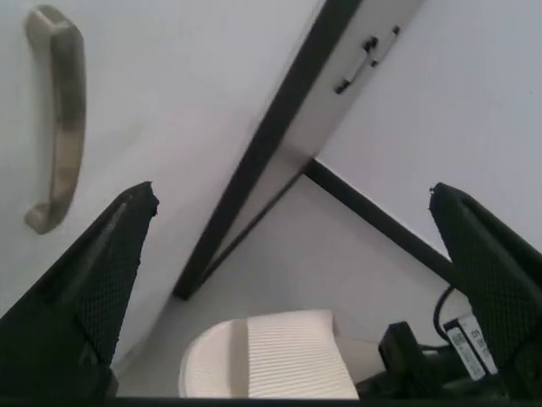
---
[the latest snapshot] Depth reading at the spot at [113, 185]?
Its depth is about 28.6 cm.
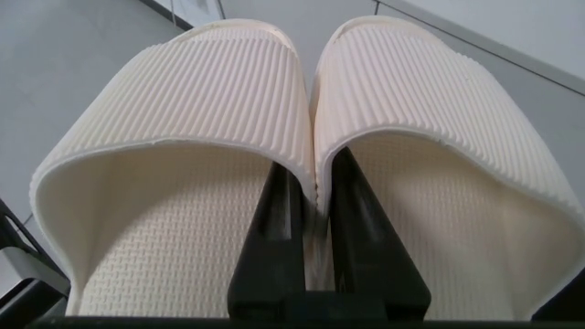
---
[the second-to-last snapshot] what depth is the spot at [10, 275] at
The depth is 23.0 cm.
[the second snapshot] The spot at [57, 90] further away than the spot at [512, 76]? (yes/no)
Yes
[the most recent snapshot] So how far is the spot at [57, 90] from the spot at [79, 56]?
It's about 20.0 cm.
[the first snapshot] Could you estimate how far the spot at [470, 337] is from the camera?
It's 26.6 cm away.
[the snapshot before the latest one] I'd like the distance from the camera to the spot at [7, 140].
It's 18.0 cm away.
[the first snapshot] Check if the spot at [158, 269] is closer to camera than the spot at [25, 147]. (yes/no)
No
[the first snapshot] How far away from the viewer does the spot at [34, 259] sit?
Estimated at 24.4 cm.
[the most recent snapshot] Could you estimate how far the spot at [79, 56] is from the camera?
Somewhere near 140.3 cm.
